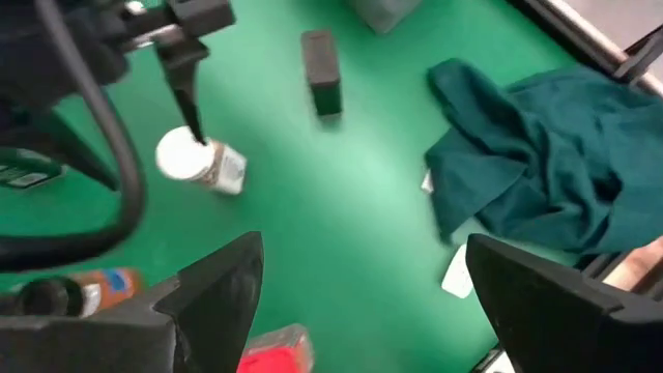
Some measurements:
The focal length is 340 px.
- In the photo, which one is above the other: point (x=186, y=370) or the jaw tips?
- The jaw tips.
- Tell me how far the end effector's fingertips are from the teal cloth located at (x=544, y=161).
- 0.298 metres.
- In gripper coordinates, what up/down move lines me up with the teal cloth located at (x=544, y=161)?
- Down 0.034 metres.
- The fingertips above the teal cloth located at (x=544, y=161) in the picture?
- No.
